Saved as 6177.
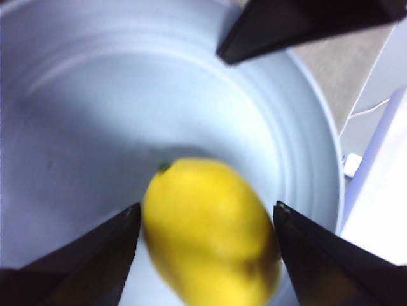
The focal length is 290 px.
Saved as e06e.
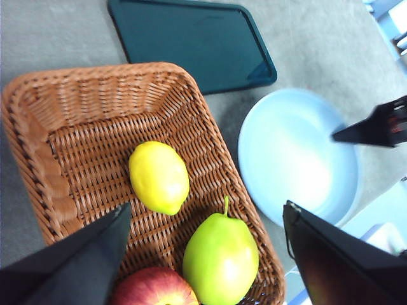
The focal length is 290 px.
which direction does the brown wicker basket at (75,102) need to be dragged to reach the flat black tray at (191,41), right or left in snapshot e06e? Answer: right
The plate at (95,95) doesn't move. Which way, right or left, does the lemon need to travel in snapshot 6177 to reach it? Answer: left
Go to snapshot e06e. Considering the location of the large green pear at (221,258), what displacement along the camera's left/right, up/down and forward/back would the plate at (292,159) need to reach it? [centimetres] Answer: left 12.6 centimeters; down 8.6 centimeters; back 20.8 centimeters
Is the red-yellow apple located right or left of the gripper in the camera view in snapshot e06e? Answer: left
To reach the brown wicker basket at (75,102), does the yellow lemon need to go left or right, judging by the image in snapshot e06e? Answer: left
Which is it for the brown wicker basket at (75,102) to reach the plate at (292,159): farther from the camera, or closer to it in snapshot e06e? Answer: farther
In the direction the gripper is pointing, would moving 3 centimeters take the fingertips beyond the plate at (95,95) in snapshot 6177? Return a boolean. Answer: false
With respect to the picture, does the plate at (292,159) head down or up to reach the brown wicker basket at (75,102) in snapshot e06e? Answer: up
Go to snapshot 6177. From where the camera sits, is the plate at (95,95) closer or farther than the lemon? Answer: farther
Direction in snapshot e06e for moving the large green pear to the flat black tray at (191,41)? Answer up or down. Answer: up
